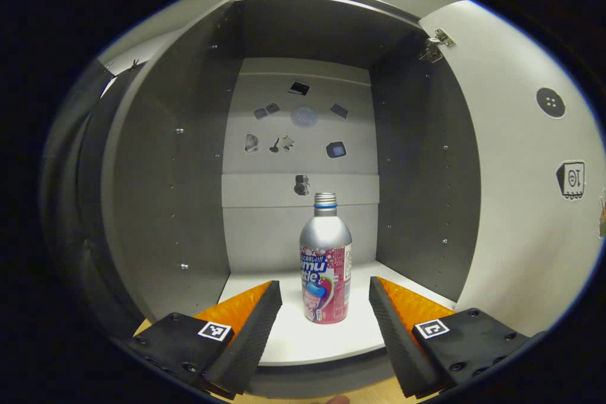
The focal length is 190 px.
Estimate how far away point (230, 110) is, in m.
0.375
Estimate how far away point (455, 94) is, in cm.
19.8
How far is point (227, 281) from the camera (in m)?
0.341
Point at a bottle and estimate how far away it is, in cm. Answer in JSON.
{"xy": [324, 265], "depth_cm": 20.1}
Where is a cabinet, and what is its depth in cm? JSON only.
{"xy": [180, 158], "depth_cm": 18.1}
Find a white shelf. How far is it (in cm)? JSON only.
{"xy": [324, 337], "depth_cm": 18.2}
